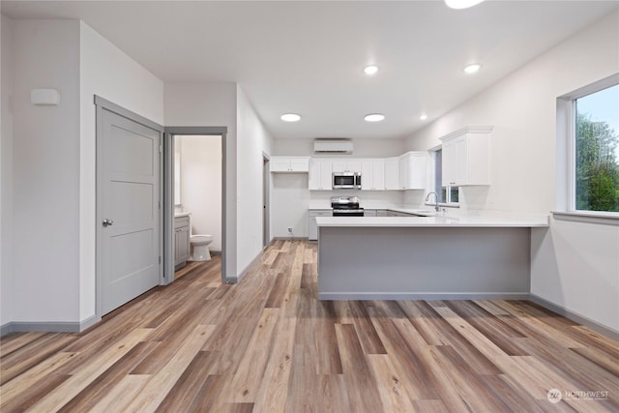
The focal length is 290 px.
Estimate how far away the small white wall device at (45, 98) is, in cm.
238.9
